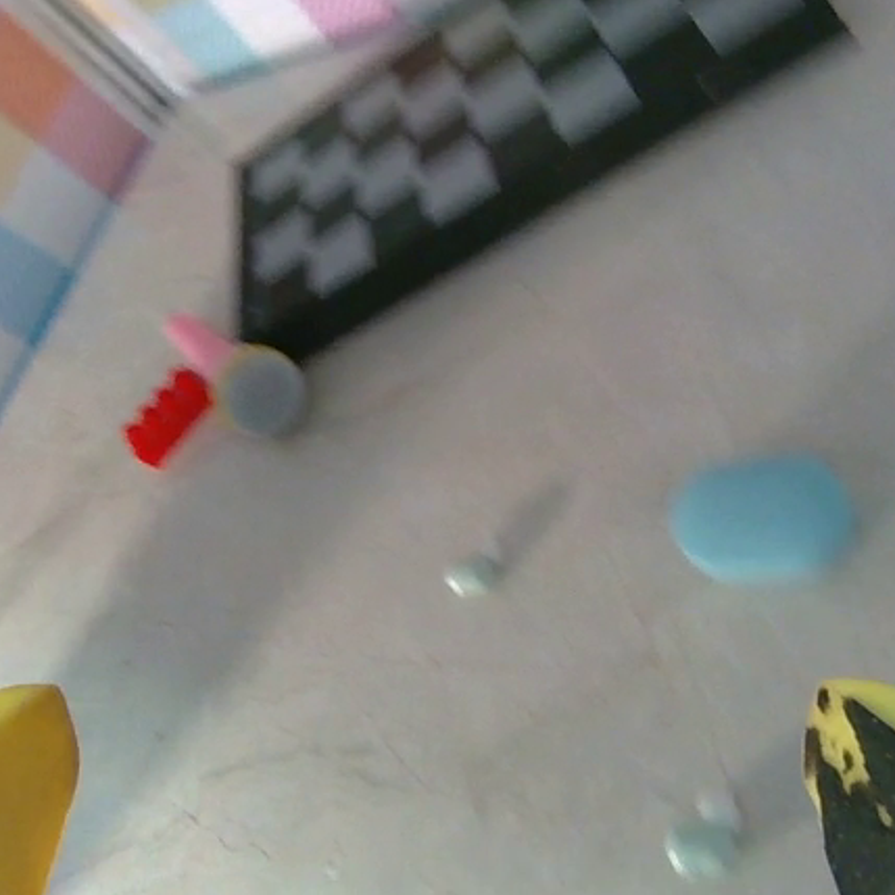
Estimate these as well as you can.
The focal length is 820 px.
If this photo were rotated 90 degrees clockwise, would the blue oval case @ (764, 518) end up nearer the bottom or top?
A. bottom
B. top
A. bottom
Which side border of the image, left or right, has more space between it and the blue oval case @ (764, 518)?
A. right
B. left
B. left
